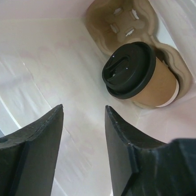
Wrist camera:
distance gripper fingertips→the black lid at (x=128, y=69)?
10.5 cm
